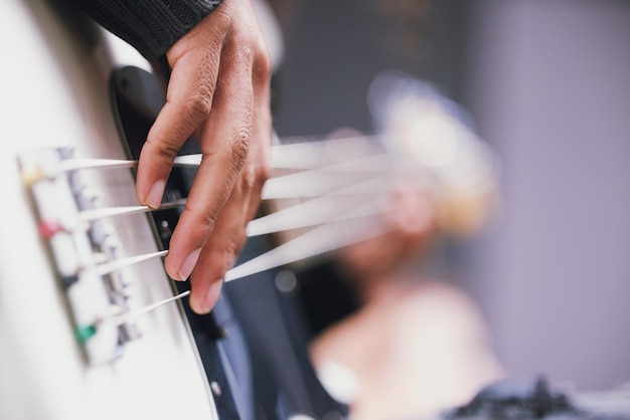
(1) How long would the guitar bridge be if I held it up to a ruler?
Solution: 0.080 m
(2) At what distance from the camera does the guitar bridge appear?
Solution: 0.366 m
